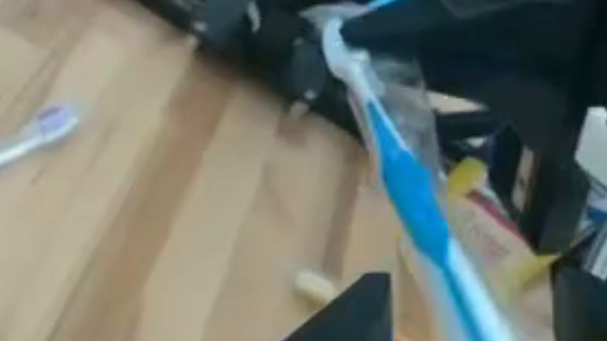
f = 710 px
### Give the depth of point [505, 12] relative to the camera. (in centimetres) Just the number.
21.9

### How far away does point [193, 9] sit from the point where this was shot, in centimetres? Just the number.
62.8

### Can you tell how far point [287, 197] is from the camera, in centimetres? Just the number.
56.8

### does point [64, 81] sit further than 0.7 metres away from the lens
No

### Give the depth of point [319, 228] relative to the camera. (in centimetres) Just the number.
56.6

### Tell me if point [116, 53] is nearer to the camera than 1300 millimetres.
Yes

